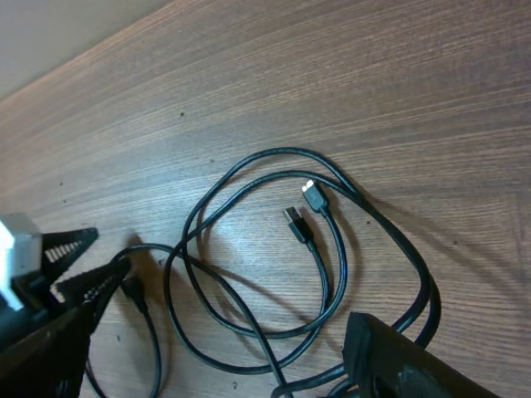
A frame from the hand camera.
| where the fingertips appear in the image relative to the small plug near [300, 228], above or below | Below |
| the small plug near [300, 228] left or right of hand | Right |
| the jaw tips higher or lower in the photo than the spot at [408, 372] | Higher |
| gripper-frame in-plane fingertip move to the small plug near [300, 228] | Right 6.3 cm, down 7.4 cm |
